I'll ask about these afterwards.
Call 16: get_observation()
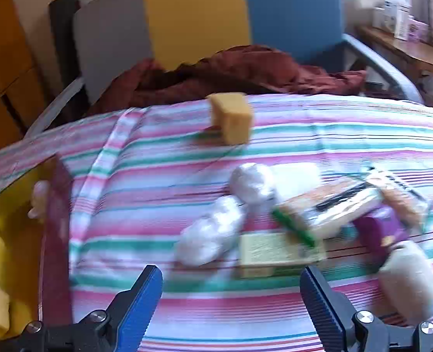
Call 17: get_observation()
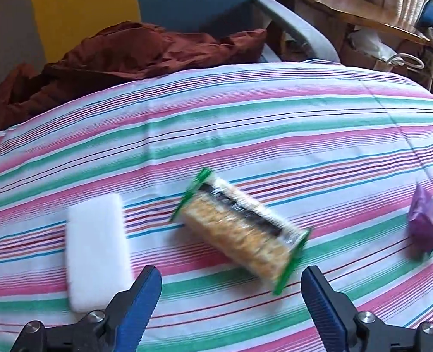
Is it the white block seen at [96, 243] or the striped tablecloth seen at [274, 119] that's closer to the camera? The white block
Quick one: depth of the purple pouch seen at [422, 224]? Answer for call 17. 158 millimeters
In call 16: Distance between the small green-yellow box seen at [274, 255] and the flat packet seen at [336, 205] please 72 millimeters
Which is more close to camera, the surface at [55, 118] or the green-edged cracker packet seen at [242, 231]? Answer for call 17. The green-edged cracker packet seen at [242, 231]
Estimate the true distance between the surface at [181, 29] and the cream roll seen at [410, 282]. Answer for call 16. 972 millimeters
